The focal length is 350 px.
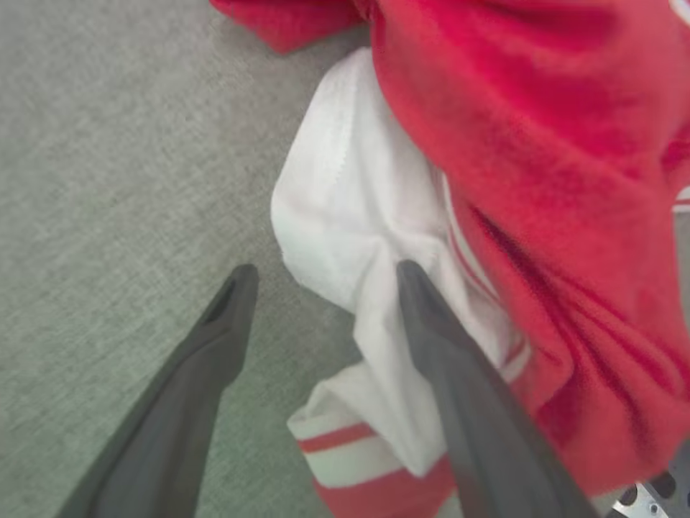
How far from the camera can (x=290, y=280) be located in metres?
0.112

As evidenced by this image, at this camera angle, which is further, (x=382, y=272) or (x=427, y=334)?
(x=382, y=272)

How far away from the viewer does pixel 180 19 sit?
0.380ft

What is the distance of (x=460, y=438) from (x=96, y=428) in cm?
10.0

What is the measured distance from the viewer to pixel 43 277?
0.330 feet

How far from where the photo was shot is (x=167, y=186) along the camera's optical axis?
10.8 cm

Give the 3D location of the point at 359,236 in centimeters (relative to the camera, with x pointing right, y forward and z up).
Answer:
(0.4, 10.9, 0.7)

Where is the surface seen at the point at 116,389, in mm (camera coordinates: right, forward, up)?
(-66, 101, -38)

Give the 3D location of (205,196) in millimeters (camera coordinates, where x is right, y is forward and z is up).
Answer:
(-44, 110, 20)

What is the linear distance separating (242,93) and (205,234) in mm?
49

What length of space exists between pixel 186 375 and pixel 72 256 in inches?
2.56

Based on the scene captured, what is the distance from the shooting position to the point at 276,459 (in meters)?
0.108

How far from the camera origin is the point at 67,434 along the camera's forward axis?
0.321 feet

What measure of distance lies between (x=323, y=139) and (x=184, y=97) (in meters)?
0.048

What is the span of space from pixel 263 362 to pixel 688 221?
180mm

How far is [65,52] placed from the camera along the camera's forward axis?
4.34 inches

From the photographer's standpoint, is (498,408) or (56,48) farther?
(56,48)

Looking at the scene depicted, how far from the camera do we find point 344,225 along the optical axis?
4.31 inches

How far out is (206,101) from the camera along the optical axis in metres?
0.113

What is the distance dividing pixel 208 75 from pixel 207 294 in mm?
72
